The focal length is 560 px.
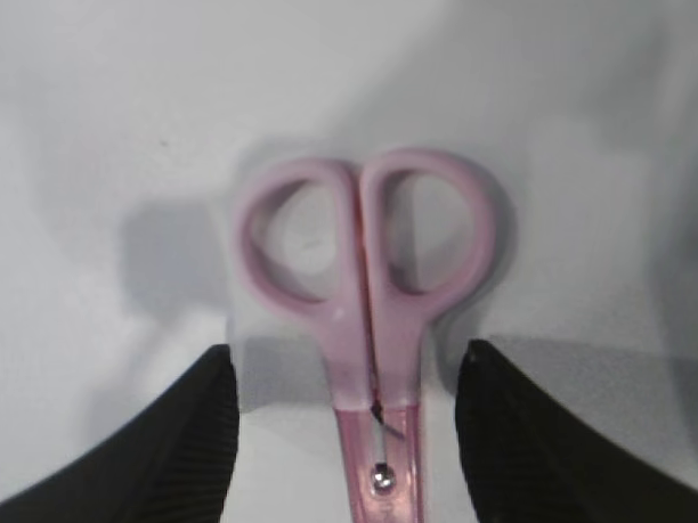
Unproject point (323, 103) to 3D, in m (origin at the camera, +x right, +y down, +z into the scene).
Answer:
(-0.005, -0.031, 0.108)

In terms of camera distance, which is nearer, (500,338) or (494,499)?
(494,499)

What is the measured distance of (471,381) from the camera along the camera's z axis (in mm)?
108

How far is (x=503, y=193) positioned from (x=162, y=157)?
0.07 m

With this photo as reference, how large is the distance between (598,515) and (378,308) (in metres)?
0.06

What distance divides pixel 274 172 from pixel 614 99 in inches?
2.63

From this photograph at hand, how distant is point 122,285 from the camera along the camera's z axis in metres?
0.12

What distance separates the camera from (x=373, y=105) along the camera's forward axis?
0.354 feet

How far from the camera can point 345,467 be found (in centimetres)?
13.0

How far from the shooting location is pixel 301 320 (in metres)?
0.12

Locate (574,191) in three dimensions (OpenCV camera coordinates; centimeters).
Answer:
(4.5, -1.4, 11.1)

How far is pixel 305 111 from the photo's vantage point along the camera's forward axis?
0.357 feet

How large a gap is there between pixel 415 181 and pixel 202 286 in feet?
0.16

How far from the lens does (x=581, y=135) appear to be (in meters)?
0.11

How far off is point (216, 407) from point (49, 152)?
62 mm

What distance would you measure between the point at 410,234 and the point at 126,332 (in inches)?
2.57

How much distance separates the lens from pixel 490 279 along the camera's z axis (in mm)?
117

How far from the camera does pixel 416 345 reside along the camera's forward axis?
12.0cm

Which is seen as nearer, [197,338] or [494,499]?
[494,499]

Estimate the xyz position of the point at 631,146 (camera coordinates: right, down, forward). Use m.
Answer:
(0.054, -0.022, 0.108)
